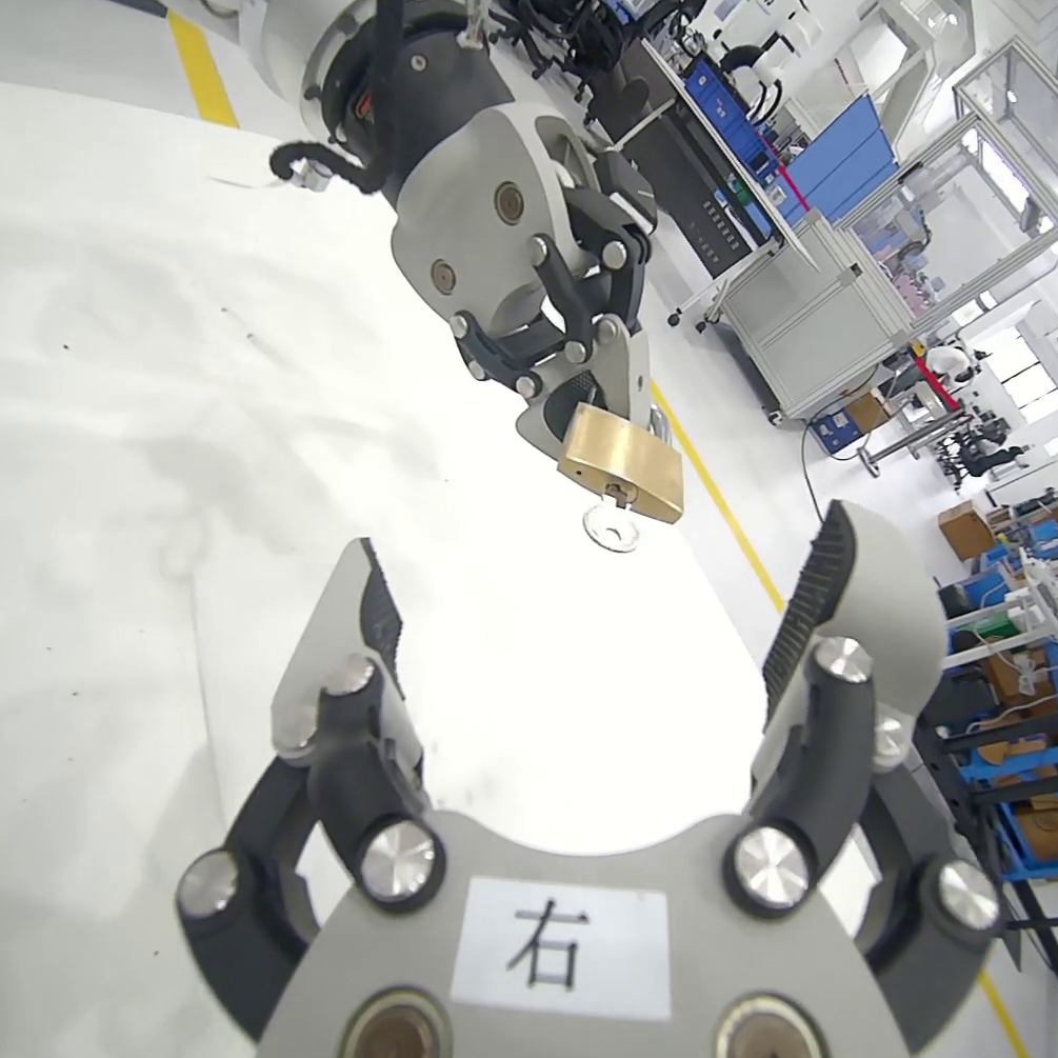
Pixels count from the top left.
* **the small silver key @ (615,526) or the padlock @ (624,473) in front:** padlock
* **dist the padlock @ (624,473) to the small silver key @ (615,526) (inches):** 12.3
* **the padlock @ (624,473) estimated length (inches):** 1.8
